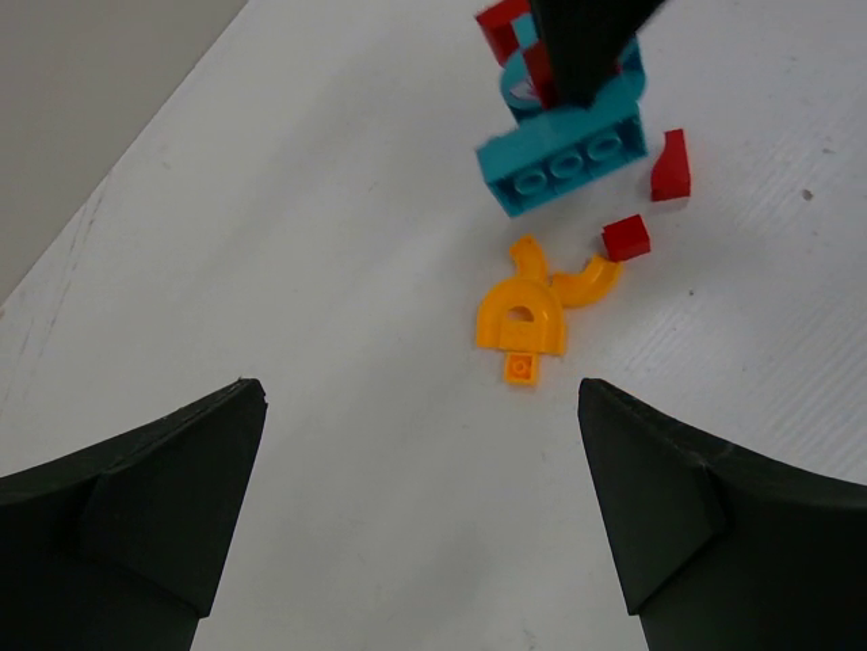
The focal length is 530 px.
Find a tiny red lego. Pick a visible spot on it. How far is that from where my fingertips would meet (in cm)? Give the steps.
Where the fingertips would meet: at (416, 391), depth ≈ 14.9 cm
Tiny red lego: at (627, 240), depth ≈ 26.9 cm
Ahead = object depth - fingertip depth = 26.9 - 14.9 = 12.0 cm
Right of the fingertips ≈ 10.3 cm
Down from the fingertips ≈ -6.3 cm
Straight-line distance = √(ahead² + right² + down²) = √(12.0² + 10.3² + (-6.3)²) = 17.0 cm
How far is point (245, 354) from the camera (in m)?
0.369
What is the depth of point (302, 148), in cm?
40.3
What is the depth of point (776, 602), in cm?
6.4
